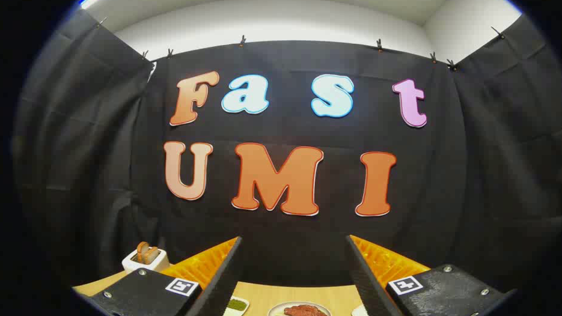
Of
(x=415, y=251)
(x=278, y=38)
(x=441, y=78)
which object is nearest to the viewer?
(x=415, y=251)

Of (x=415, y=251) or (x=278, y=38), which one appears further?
(x=278, y=38)

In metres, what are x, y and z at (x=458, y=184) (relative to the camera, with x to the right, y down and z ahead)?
(0.914, 0.159, 0.705)

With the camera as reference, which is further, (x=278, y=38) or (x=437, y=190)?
(x=278, y=38)

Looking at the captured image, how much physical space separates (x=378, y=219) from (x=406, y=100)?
26.72 inches

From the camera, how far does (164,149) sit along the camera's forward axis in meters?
0.905

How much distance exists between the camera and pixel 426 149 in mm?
758

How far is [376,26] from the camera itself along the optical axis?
3.713 feet

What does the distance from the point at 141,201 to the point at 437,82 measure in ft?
6.112

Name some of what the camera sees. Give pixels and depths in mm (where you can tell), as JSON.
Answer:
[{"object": "black cloth wall", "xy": [298, 247], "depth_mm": 767}, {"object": "white toaster", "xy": [146, 259]}, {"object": "small white dish", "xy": [235, 308]}]

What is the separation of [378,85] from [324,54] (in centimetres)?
34.0

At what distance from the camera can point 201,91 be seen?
3.066 ft

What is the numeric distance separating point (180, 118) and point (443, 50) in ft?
7.316

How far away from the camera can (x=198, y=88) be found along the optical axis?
94.8cm

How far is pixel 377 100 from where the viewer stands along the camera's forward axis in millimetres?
818

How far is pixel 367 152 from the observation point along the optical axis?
30.98 inches

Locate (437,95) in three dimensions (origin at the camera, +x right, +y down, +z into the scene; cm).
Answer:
(85.6, -40.2, 78.4)

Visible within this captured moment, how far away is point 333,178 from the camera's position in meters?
0.787
